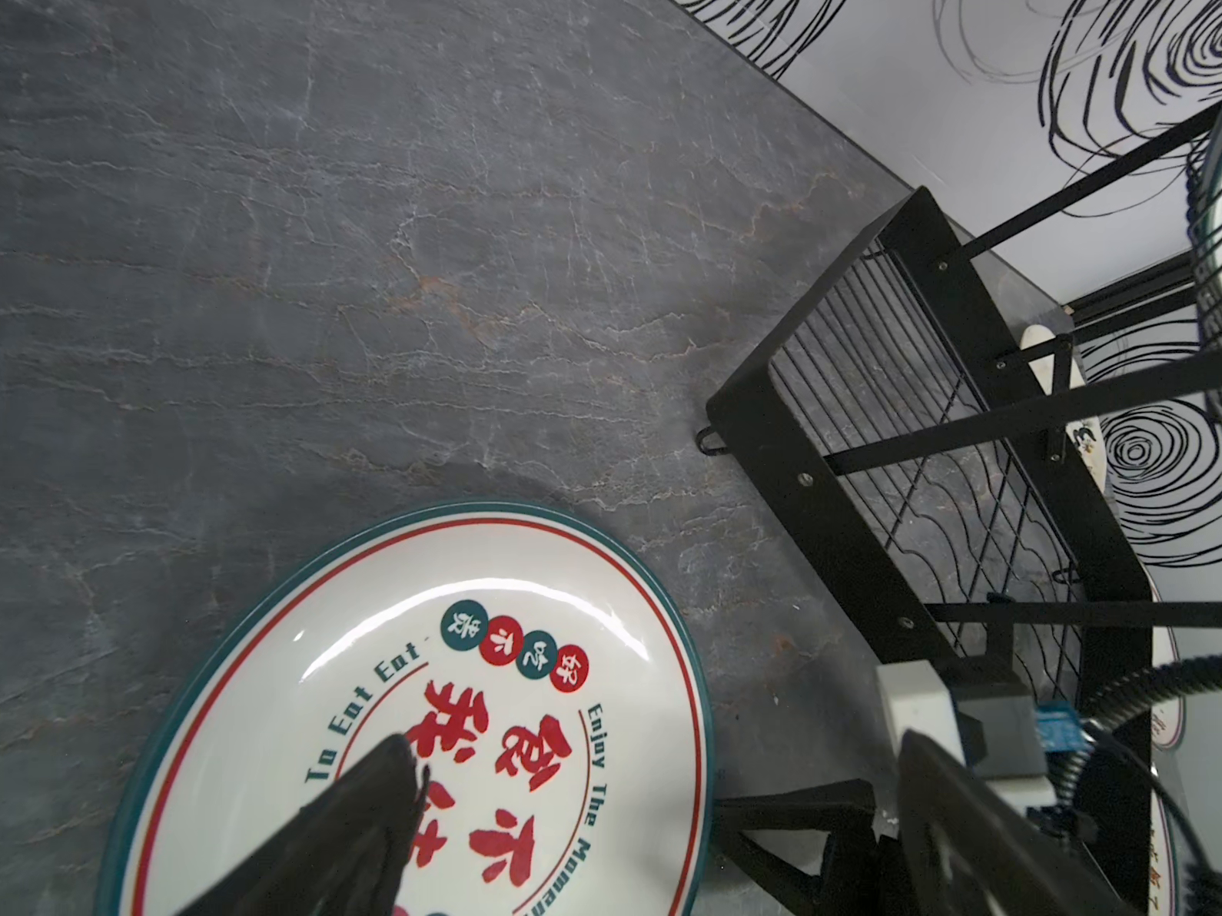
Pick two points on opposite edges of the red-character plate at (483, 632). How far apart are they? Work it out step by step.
Physical size ~ 19.5 cm
Edges: (173, 708), (708, 708)
Size in pixels = 708 - 173 = 535 px
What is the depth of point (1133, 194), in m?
0.61
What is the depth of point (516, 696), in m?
0.22
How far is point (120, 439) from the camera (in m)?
0.17
